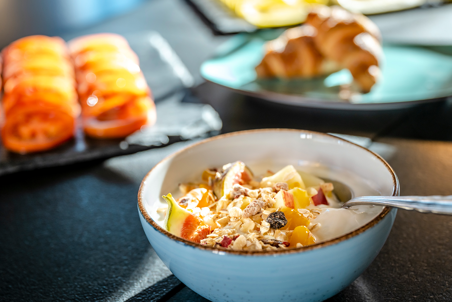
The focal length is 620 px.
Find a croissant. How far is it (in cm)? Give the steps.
Position in the image: (325, 47)
Opposite edges: (265, 55), (379, 42)
Apparent size = sqrt((379 - 265)^2 + (55 - 42)^2) = 115 px
Real size ≈ 12.8 cm
Distance = focal length * real size / apparent size = 620 * 12.8 / 115 = 69.0 cm
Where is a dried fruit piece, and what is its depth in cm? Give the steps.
Position in the image: (275, 242)
Opposite edges: (260, 240), (289, 244)
Apparent size = sqrt((289 - 260)^2 + (244 - 240)^2) = 29 px
Real size ≈ 1.5 cm
Distance = focal length * real size / apparent size = 620 * 1.5 / 29 = 32.1 cm
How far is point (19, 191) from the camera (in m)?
0.510
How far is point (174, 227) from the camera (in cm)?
32.9
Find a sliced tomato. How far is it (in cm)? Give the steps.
Position in the image: (121, 119)
Opposite edges: (85, 131), (155, 108)
Apparent size = sqrt((155 - 85)^2 + (131 - 108)^2) = 74 px
Real size ≈ 7.4 cm
Distance = focal length * real size / apparent size = 620 * 7.4 / 74 = 62.0 cm
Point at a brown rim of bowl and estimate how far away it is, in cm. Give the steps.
Position in the image: (277, 251)
Opposite edges: (138, 204), (398, 193)
Apparent size = sqrt((398 - 138)^2 + (204 - 193)^2) = 260 px
Real size ≈ 12.7 cm
Distance = focal length * real size / apparent size = 620 * 12.7 / 260 = 30.3 cm
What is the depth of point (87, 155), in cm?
55.9
